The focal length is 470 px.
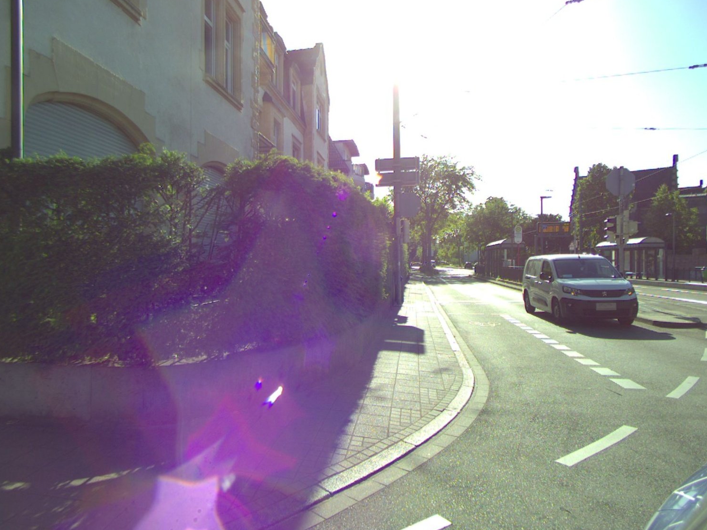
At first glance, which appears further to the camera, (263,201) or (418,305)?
(418,305)

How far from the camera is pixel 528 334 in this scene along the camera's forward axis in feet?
34.8

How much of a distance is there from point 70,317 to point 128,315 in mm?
493

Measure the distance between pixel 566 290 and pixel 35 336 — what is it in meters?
11.8

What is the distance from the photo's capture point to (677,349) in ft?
28.7

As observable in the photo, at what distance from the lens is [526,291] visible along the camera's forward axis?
16.2 metres

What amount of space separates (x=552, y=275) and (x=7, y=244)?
41.8 feet

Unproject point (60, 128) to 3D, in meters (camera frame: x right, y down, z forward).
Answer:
(-3.62, -1.62, 5.52)

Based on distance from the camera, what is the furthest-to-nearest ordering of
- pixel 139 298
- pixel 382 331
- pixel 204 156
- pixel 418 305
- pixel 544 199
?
pixel 544 199
pixel 418 305
pixel 382 331
pixel 204 156
pixel 139 298

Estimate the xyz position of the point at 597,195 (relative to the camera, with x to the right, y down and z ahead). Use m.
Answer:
(34.74, -9.62, 71.21)

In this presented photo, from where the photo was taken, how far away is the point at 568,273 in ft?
43.0

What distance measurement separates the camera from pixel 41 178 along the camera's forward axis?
4.16 metres

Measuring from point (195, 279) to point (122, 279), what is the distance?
0.63 meters

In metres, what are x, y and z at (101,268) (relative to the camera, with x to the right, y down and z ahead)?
(-2.23, 0.03, 4.00)

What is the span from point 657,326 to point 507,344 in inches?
194

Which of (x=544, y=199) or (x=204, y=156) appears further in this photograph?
(x=544, y=199)

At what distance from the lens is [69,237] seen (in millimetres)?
3985

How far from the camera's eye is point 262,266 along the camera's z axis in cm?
469

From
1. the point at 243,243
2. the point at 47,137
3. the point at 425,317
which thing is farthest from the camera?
the point at 425,317

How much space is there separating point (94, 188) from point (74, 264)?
674 mm

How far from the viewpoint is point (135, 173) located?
407 cm

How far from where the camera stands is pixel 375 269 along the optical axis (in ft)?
26.2

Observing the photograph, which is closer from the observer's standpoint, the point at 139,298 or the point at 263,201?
the point at 139,298
